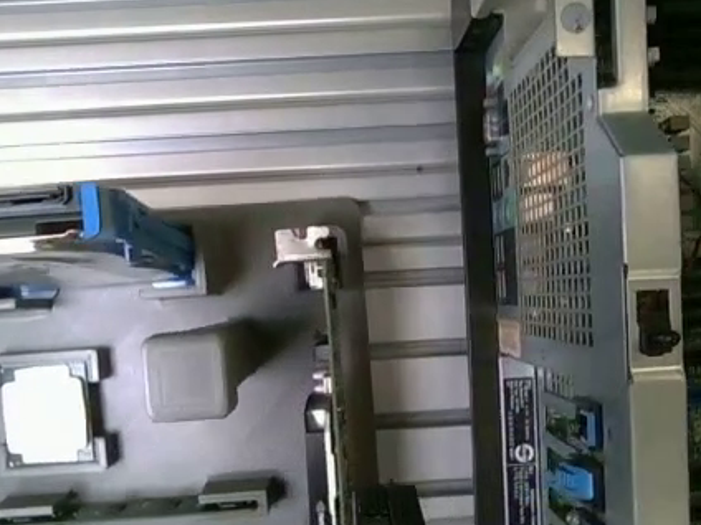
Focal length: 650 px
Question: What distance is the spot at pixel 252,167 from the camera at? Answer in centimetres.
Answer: Roughly 36.3 centimetres from the viewpoint.

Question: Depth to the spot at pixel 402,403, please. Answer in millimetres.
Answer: Close to 356 millimetres.

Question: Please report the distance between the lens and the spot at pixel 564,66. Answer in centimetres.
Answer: The camera is 23.7 centimetres from the spot at pixel 564,66.

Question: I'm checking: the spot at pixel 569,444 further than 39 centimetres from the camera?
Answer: No

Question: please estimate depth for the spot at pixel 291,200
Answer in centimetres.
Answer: 35.6 centimetres or so.

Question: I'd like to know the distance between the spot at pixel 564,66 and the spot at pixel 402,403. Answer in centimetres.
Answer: I'd say 19.5 centimetres.

